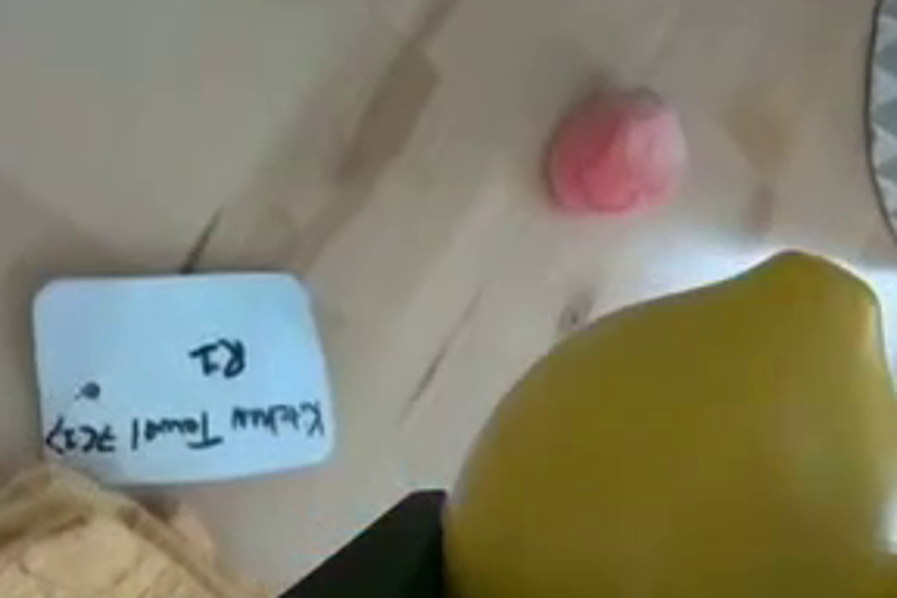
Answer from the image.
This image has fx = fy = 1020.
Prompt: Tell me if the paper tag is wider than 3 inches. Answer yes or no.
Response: no

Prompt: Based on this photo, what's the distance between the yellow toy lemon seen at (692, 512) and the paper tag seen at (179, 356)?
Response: 4.5 inches

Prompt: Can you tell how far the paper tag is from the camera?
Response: 6.5 inches

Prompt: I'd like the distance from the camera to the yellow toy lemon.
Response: 3.2 inches

